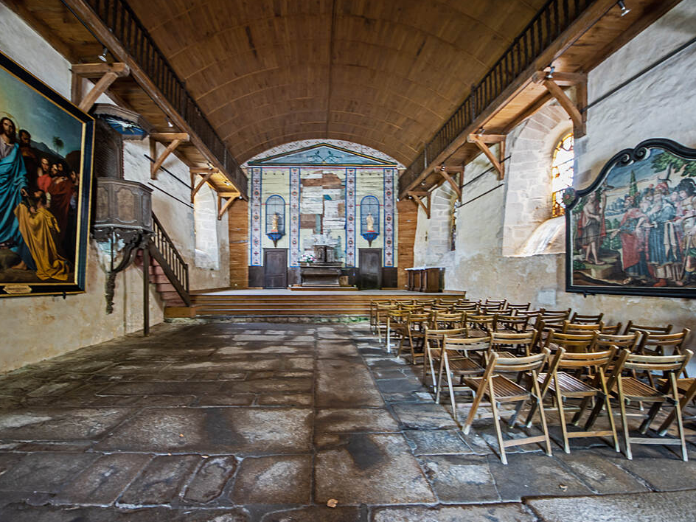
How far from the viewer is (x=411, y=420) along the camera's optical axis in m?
2.52

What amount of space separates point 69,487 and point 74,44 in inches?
217

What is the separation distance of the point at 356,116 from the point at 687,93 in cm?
893

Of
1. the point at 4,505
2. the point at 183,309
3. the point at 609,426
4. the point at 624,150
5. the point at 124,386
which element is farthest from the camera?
the point at 183,309

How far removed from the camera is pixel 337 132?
43.0 ft

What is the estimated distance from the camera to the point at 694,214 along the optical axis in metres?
3.70

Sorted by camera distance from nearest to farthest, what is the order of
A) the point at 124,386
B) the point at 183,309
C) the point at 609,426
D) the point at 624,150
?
1. the point at 609,426
2. the point at 124,386
3. the point at 624,150
4. the point at 183,309

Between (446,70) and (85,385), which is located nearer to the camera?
(85,385)

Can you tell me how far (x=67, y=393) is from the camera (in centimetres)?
293

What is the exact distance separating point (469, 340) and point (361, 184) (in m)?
11.9

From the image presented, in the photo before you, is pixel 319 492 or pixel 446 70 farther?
pixel 446 70

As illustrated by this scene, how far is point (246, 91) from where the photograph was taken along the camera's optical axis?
9.26 meters

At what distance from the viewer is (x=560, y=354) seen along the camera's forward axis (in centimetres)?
212

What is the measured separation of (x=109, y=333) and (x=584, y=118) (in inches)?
324

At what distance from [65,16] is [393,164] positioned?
1129 cm

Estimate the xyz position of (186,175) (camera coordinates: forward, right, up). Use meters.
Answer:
(9.74, -4.68, 2.44)

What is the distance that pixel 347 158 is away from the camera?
14.1m

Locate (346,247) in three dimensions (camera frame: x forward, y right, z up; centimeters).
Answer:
(1375, -12, 52)

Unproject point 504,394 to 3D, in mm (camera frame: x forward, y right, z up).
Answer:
(2298, 1035, -895)

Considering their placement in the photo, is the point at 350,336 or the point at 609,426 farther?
the point at 350,336

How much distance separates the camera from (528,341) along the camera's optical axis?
10.2 feet

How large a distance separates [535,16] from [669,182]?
3.56 m

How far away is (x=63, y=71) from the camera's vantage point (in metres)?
4.63
